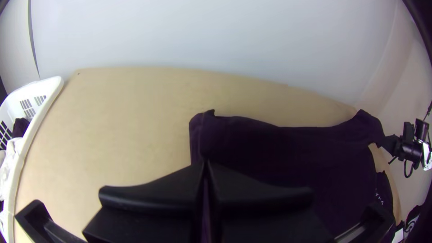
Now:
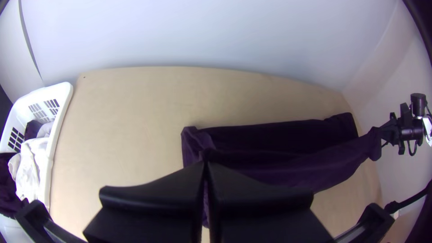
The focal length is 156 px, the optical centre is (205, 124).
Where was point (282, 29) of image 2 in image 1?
[296, 34]
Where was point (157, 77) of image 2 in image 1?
[161, 76]
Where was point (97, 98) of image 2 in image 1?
[88, 95]
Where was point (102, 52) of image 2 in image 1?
[103, 52]
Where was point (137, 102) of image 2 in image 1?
[134, 100]
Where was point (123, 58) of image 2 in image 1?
[125, 61]
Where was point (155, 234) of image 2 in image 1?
on the gripper
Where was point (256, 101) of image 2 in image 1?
[277, 107]
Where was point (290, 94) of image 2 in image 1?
[309, 103]
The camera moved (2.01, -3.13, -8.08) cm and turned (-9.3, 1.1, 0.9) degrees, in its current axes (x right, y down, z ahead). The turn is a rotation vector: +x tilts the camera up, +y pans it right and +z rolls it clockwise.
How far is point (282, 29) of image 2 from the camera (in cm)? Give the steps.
In image 1: (296, 34)
Lens distortion: too large to triangulate
Estimated depth ≈ 42.4 cm
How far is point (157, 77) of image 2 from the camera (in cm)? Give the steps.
In image 1: (161, 76)
Lens distortion: small
With the camera's turn undone = (161, 76) rotated by (9.3, -1.1, -0.9) degrees = (154, 47)
Parallax in y = 47 - 77 = -30 px
Pixels from centre = 47 - 124 = -77 px
Depth = (focal length × move down - pixels from centre × move ahead) / parallax = (156 × (-3.13) - (-77) × (-8.08)) / (-30) = (-488.28 - 622.16) / (-30) = -1110.44 / (-30) = 37.0 cm
